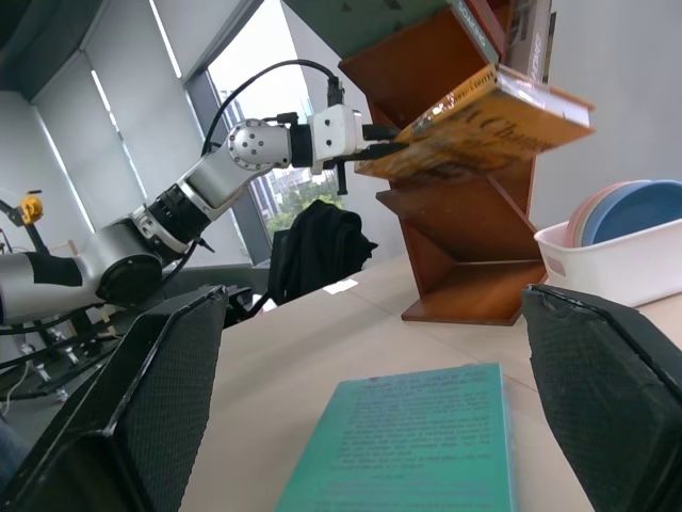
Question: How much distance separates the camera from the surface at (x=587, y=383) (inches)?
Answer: 2.9 in, roughly.

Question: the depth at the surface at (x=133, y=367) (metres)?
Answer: It's roughly 0.065 m from the lens.

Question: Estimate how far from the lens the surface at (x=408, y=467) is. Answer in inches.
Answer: Roughly 10.8 in.

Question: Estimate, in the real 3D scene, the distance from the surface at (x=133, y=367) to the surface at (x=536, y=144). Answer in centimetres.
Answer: 40.1 cm or so.

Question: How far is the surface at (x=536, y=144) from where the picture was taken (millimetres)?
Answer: About 380 mm from the camera.

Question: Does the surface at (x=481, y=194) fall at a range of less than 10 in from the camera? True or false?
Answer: false

